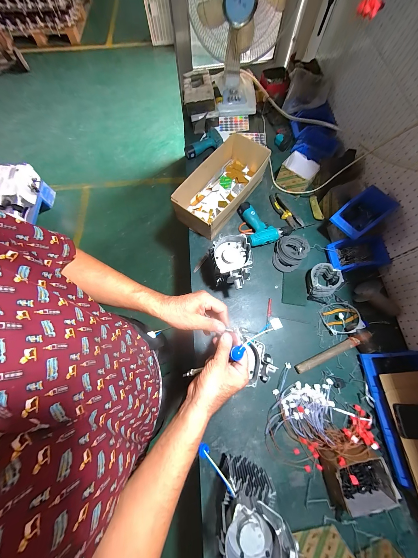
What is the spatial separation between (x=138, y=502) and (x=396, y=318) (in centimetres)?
88.4

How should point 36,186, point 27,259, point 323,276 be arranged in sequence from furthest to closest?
1. point 36,186
2. point 323,276
3. point 27,259

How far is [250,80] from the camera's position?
41.81 inches

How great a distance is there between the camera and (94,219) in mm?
1720

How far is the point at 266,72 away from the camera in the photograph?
106.1cm

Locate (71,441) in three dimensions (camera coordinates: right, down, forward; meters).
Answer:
(-0.125, 0.147, 0.172)

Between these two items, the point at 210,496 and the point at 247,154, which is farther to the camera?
the point at 247,154

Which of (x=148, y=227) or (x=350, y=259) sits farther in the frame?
(x=148, y=227)

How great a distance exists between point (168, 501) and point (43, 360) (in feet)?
0.81

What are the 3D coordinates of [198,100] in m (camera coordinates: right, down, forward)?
(-0.050, -0.876, 0.934)

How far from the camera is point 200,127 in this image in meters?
1.02

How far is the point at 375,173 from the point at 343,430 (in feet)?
2.99

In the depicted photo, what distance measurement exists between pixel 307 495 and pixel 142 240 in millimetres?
1718

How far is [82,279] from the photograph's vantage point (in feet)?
1.13

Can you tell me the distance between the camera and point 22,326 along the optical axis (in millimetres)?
178

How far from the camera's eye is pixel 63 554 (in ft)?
0.50

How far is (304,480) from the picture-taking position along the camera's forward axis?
1.842 ft

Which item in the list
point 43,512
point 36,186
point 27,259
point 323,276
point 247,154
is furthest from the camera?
point 36,186

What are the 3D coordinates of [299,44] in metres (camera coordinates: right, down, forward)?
(0.625, -1.615, 1.306)

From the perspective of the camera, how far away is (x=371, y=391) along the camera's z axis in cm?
60.5

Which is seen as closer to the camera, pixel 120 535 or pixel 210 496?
pixel 120 535

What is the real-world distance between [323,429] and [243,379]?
46.2 centimetres

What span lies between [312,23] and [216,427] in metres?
2.31
